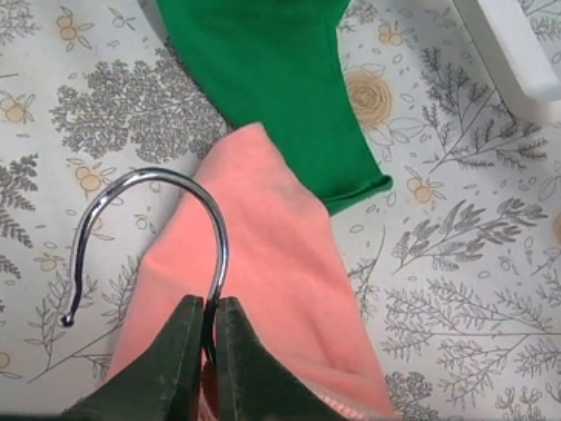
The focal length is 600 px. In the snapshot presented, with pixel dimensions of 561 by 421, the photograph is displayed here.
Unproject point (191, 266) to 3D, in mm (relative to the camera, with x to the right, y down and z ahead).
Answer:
(-49, 30, 322)

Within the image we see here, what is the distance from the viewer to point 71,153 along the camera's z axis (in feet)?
1.103

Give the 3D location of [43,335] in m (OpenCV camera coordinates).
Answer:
(-0.126, 0.067, 0.306)

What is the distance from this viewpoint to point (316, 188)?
0.357 m

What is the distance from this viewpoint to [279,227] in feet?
1.067

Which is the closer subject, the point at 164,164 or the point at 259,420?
the point at 259,420

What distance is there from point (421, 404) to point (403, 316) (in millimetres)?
51

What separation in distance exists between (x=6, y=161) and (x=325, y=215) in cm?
18.2

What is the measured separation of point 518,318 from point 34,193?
0.298 m

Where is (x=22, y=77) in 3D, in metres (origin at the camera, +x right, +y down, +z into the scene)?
(-0.152, -0.078, 0.341)

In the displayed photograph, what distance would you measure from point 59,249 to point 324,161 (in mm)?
162

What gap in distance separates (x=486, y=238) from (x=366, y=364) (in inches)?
4.57

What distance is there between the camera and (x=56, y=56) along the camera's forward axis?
0.350m

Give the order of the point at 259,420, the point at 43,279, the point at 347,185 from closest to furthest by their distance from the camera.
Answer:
the point at 259,420 < the point at 43,279 < the point at 347,185

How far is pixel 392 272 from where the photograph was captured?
14.44 inches

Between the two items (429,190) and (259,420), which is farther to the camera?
(429,190)

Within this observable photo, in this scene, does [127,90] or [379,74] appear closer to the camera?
[127,90]

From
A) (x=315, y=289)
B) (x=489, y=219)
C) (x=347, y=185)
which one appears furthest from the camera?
(x=489, y=219)

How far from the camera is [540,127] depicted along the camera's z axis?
423 mm

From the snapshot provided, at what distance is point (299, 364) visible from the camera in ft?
1.063

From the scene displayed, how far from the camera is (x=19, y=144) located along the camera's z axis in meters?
0.330

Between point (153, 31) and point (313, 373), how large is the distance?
226 mm

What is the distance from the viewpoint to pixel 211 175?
32.2cm
